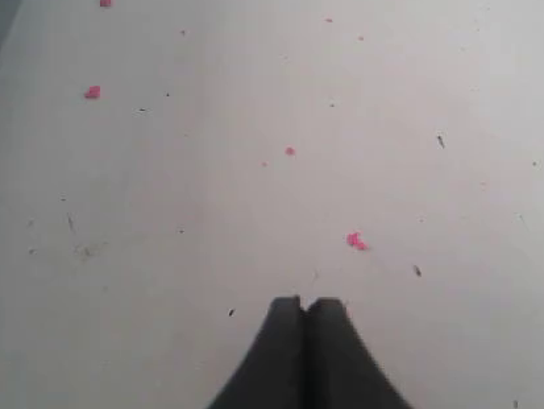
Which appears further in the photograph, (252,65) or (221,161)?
(252,65)

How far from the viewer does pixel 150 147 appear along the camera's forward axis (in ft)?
0.957

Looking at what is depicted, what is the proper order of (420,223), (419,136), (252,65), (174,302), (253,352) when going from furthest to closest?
(252,65), (419,136), (420,223), (174,302), (253,352)

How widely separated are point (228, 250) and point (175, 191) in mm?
37

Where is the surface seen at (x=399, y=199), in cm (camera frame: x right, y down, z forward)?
(5.6, -0.2, 28.1)

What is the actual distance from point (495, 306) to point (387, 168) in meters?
0.077

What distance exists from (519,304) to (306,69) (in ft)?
0.510

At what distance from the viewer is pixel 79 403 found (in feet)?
0.722

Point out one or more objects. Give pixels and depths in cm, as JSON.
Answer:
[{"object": "bare worktop", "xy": [210, 149], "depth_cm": 29.3}]

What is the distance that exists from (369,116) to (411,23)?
8.3 cm

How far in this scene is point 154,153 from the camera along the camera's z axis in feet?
0.950

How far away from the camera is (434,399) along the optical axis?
22.7 cm

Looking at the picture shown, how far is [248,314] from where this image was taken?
24.3 cm

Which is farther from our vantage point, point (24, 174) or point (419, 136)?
point (419, 136)

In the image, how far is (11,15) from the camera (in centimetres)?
34.3

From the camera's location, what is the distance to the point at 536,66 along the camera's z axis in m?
0.343

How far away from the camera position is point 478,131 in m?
0.311

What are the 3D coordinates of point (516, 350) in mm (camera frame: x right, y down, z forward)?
(90, 54, 240)
